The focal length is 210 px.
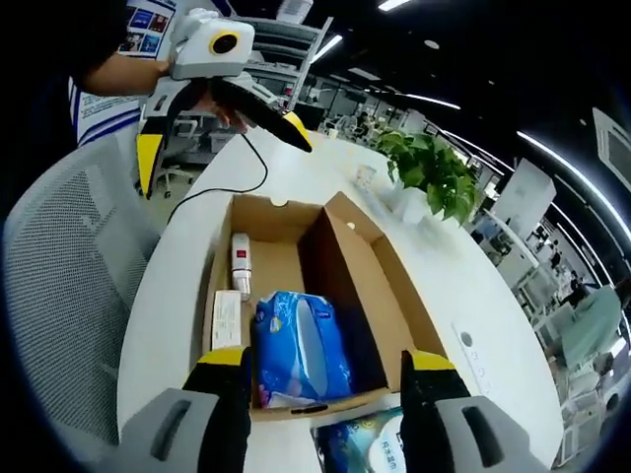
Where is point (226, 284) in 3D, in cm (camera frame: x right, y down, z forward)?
(-14.0, 4.2, 26.7)

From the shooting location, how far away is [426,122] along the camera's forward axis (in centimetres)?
504.7

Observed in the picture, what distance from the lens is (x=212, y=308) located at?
17.5 cm

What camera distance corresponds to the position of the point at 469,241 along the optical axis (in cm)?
83.5

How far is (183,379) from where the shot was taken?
15.9 cm

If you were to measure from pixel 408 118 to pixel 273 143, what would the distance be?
6.413 metres

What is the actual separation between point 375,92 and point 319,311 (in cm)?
711.3

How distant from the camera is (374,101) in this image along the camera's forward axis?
5118 mm

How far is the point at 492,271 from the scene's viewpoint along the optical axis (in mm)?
697

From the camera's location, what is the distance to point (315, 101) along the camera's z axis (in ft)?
16.540

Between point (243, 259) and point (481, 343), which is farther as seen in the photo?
point (481, 343)

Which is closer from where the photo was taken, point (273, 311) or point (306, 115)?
point (273, 311)

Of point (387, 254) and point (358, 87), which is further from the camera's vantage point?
point (358, 87)

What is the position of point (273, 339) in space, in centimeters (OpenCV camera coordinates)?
(-5.0, 8.2, 18.5)

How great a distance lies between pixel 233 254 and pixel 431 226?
0.726 meters

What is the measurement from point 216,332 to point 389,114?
23.434ft

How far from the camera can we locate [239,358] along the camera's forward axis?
8.5cm

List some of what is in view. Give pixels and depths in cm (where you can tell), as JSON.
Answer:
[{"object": "grey mesh chair", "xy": [69, 296]}, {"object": "cardboard shoe box", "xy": [288, 211], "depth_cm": 33.2}, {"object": "black cable", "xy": [266, 171]}, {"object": "soft blue pack", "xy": [301, 347], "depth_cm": 18.8}, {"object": "small white tube", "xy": [240, 263], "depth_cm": 27.2}, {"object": "potted plant", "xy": [430, 168], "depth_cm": 50.8}]
